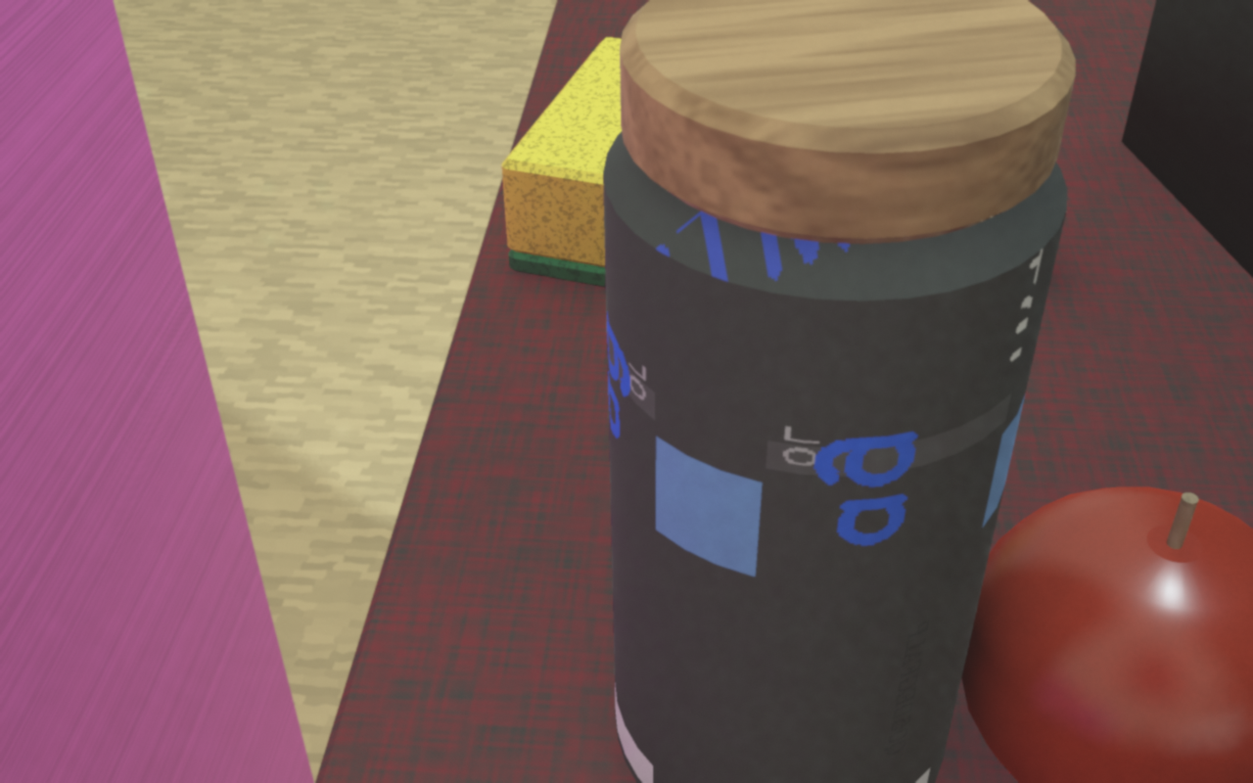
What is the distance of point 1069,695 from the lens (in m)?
0.21

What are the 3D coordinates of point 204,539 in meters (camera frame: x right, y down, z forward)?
(-0.225, 0.079, 0.714)

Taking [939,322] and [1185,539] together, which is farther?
[1185,539]

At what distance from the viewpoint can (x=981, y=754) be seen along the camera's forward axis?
25.3 cm

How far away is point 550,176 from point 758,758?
0.624ft

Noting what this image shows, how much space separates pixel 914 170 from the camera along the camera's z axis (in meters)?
0.15

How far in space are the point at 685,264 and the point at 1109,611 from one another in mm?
98

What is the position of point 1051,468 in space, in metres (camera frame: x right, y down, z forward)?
(0.100, 0.018, 0.316)

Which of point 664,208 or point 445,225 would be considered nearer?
point 664,208

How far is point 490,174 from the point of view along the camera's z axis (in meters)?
2.17

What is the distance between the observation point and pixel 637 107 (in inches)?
6.43

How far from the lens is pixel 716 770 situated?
21.9 cm

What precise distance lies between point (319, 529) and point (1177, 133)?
1266mm

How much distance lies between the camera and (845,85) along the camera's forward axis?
0.16 meters

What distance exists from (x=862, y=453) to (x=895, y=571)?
0.079 ft

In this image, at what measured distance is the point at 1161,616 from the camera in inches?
8.24

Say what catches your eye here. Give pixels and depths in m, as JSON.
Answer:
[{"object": "jar", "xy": [817, 368], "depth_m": 0.164}]

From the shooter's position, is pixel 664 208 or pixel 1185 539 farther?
pixel 1185 539
